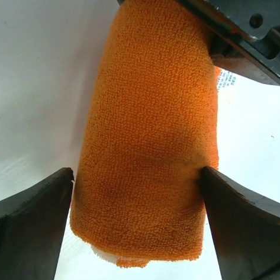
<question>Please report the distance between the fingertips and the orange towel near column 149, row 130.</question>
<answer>1.3 inches</answer>
